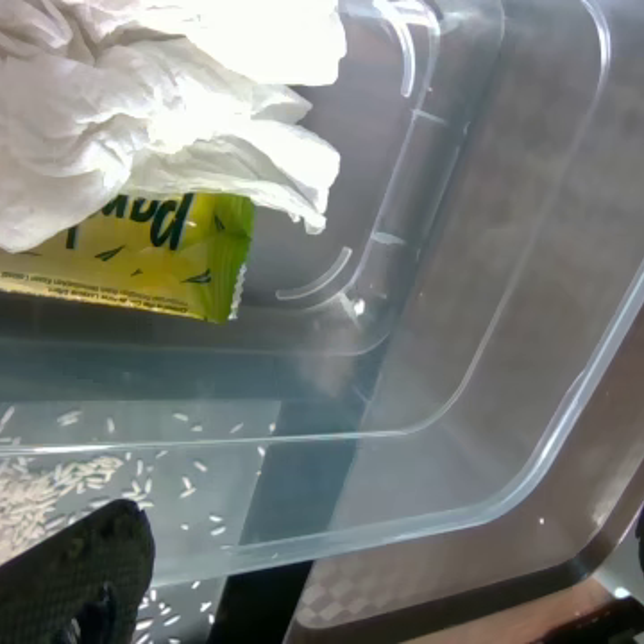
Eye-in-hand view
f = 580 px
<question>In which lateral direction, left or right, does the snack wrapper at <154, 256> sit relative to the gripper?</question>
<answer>Looks like left.</answer>
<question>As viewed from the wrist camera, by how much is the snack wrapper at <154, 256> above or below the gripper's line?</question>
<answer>It's 2 cm up.</answer>
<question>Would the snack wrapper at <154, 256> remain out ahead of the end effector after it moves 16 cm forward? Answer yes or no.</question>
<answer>no</answer>
